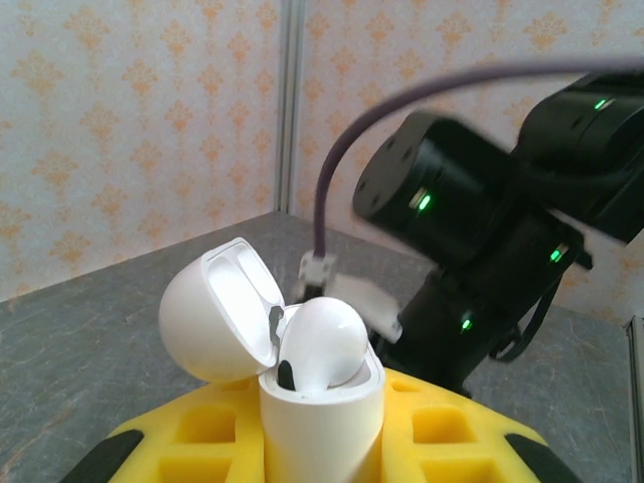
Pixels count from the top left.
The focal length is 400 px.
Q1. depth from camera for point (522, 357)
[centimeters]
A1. Roughly 51.1 cm.

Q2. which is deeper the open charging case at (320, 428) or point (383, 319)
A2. Point (383, 319) is further.

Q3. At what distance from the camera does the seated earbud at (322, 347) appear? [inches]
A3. It's 2.5 in away.

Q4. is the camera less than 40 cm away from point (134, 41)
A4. No.

